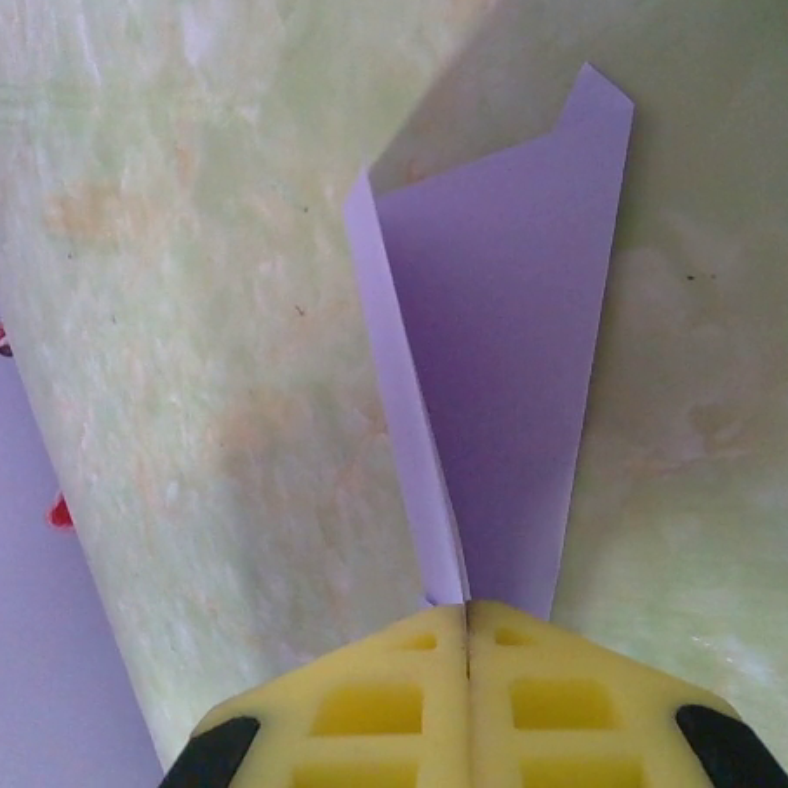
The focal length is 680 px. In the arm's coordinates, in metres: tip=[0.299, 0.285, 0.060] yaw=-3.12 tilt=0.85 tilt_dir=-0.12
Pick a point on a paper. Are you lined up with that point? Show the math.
Paper: at (480, 258)
Spot straight below the gripper: (658, 514)
Gap right in the picture ≈ -0.032 m
Gap up in the picture ≈ 0.045 m
Picture right, in the arm's axes = (cos(yaw), sin(yaw)) = (cos(-3.12), sin(-3.12)) = (-1.000, -0.022)
Picture up, in the arm's axes = (-sin(yaw), cos(yaw)) = (0.022, -1.000)
Move = gap right * picture right + gap up * picture up = -0.032 * (-1.000, -0.022) + 0.045 * (0.022, -1.000) = (0.033, -0.044) m
Target = tip + move = (0.299, 0.285) + (0.033, -0.044) = (0.332, 0.241) m
Length of the move = sqrt(0.033^2 + (-0.044)^2) = 0.055 m
Lined up (within 0.02 m)? 0.055 >= 0.02, so no
